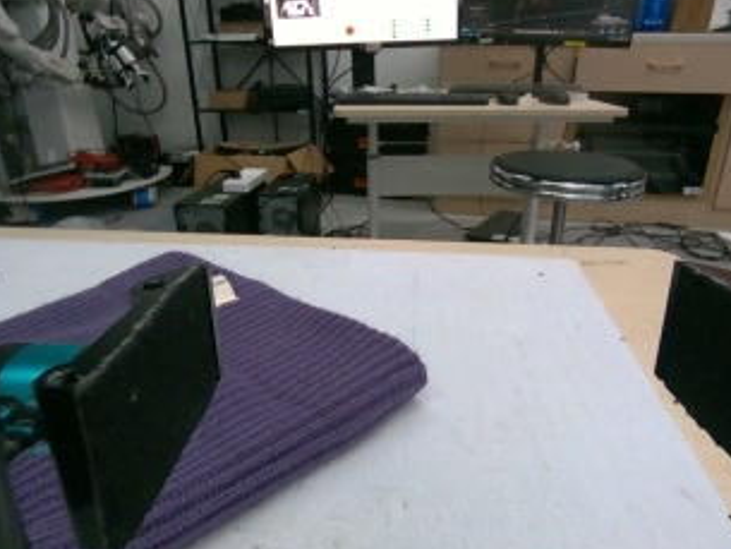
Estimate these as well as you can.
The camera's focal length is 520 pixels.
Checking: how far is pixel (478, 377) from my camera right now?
approximately 273 millimeters
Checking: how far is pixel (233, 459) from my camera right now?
approximately 205 millimeters
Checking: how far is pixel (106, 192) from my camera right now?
approximately 2675 millimeters
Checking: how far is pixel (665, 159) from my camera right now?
approximately 2431 millimeters
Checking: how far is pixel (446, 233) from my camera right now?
approximately 2443 millimeters
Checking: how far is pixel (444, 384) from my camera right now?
approximately 268 millimeters
